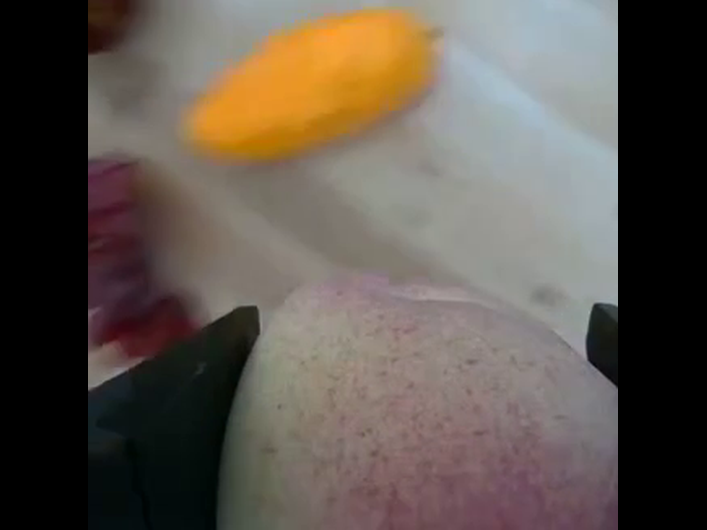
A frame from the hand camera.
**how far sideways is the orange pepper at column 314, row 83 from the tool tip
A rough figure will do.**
32 millimetres to the left

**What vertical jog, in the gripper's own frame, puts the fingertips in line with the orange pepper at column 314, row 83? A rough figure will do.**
40 millimetres up

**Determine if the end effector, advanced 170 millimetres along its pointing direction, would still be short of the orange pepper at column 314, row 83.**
no

